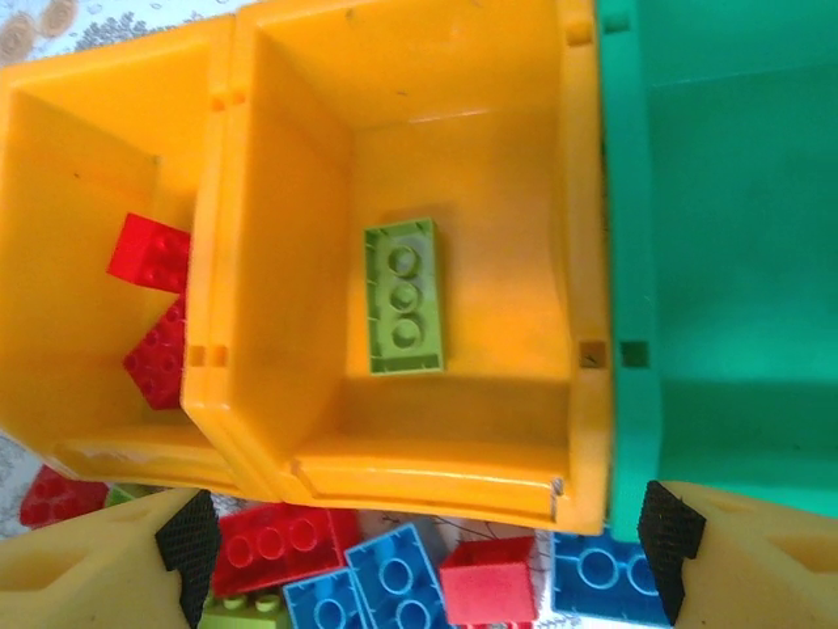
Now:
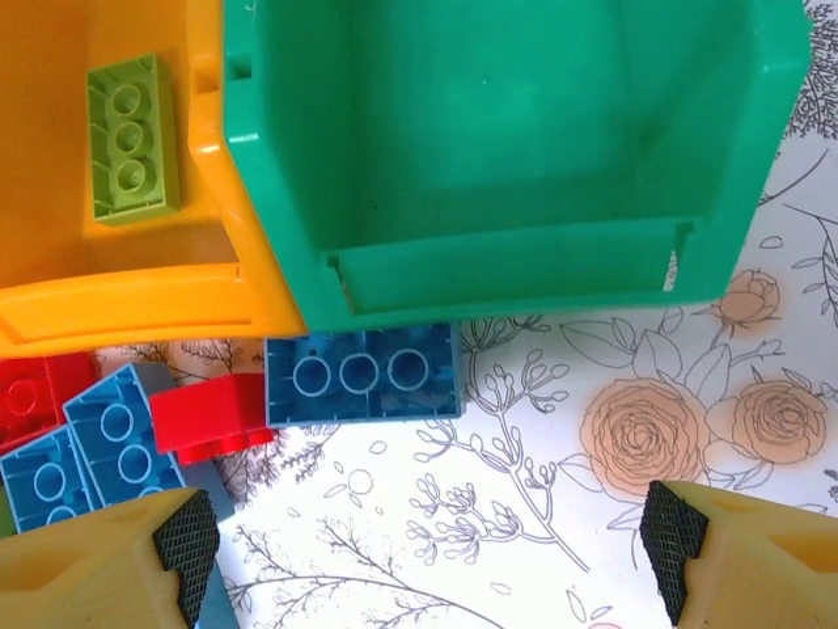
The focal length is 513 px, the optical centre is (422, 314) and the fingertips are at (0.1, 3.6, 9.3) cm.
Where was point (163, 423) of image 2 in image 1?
[453, 597]
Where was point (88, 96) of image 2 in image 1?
[364, 252]
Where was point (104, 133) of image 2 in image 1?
[375, 285]
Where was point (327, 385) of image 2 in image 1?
[615, 581]
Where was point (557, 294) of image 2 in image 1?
out of view
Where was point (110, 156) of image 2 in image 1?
[379, 307]
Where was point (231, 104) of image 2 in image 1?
[625, 395]
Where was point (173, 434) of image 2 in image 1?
[464, 609]
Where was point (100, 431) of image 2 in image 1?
[379, 581]
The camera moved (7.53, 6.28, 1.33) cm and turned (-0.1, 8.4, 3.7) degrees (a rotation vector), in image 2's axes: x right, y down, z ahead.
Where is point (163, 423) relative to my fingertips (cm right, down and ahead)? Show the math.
Same point in image 1: (453, 597)
Lens distortion: small
With the camera's turn undone = (453, 597) rotated by (0.1, -8.4, -3.7) degrees = (396, 595)
Disparity in x = 396 − 163 = 233 px
Pixels from centre = 396 − 422 = -26 px
Depth = (focal length × move right − pixels from centre × move ahead) ÷ disparity = (513 × 7.53 − (-26) × 1.33) ÷ 233 = (3862.89 − (-34.58)) ÷ 233 = 3897.47 ÷ 233 = 16.7 cm
Right of the camera = (x − centre x) × depth ÷ focal length = (163 − 422) × 16.7 ÷ 513 = -8.4 cm
Down from the camera = (y − centre y) × depth ÷ focal length = (423 − 314) × 16.7 ÷ 513 = 3.5 cm
From the fingertips = (right, down, depth) − fingertips = (-8.4, 3.5, 16.7) − (0.1, 3.6, 9.3) = (-8.5, -0.1, 7.4) cm
Between the fingers? no
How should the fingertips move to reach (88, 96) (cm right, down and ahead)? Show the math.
Same point in image 1: (364, 252)
Lens distortion: small
With the camera's turn undone = (364, 252) rotated by (0.1, -8.4, -3.7) degrees = (282, 256)
Disparity in x = 282 − 88 = 194 px
Pixels from centre = 282 − 422 = -140 px
Depth = (focal length × move right − pixels from centre × move ahead) ÷ disparity = (513 × 7.53 − (-140) × 1.33) ÷ 194 = (3862.89 − (-186.2)) ÷ 194 = 4049.09 ÷ 194 = 20.9 cm
Right of the camera ≈ -13.8 cm
Down from the camera ≈ -9.0 cm
From the fingertips = (right, down, depth) − fingertips = (-13.8, -9.0, 20.9) − (0.1, 3.6, 9.3) = (-13.9, -12.6, 11.6) cm
Between the fingers? no
